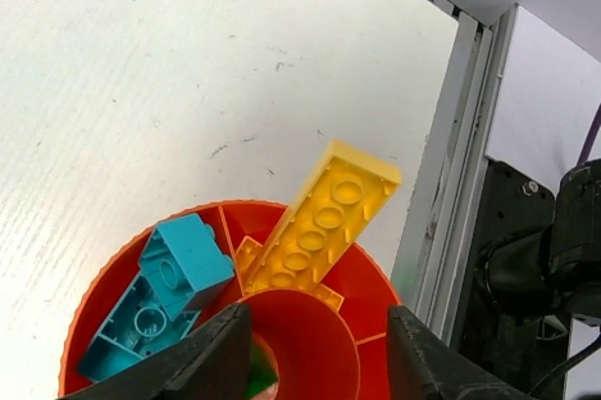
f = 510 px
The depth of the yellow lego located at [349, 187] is 203 millimeters.
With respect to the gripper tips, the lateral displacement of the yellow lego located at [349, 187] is 11 millimeters right.
